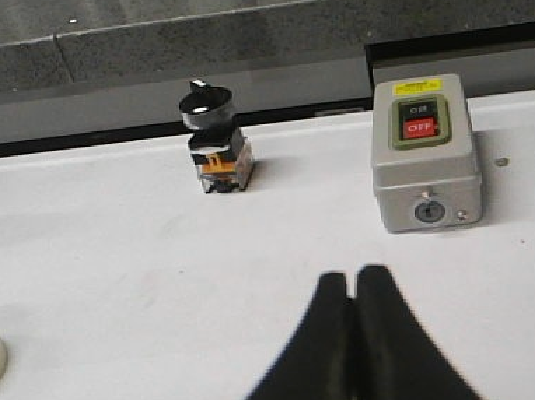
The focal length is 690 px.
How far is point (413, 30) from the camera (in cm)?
48.2
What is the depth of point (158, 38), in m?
0.498
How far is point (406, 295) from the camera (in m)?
0.352
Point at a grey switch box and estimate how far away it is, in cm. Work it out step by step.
Position in the image: (427, 178)
Endpoints: (371, 159), (474, 147)
Size in pixels = sqrt((474 - 371)^2 + (159 - 147)^2) = 104 px
True size: about 5.6 cm
Depth = focal length * true size / size in pixels = 690 * 5.6 / 104 = 37.2 cm
